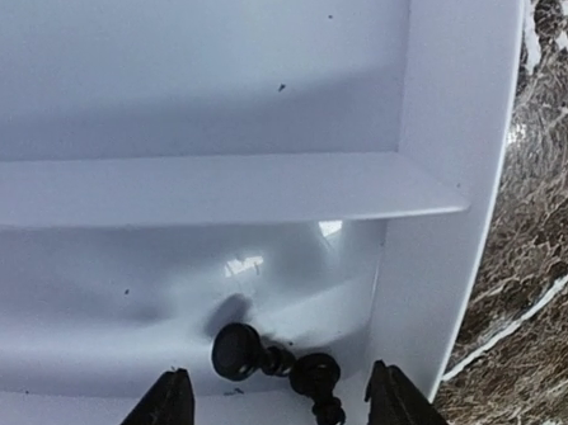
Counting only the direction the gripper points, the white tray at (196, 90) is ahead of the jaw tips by 0.026 m.
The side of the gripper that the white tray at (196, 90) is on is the left.
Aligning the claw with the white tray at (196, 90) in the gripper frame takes 0.019 m left and 0.063 m up.
